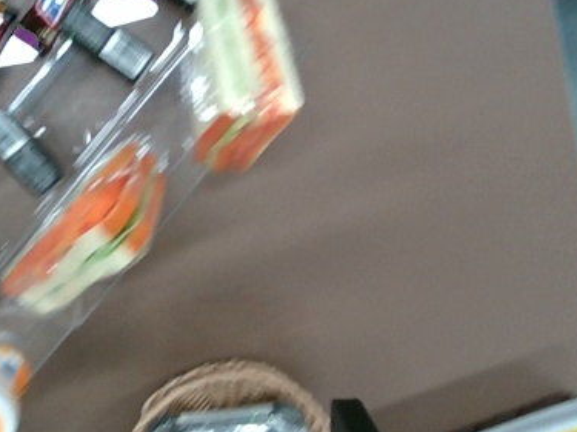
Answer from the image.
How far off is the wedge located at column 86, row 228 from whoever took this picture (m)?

roughly 0.368 m

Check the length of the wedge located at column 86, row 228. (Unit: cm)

roughly 14.6 cm

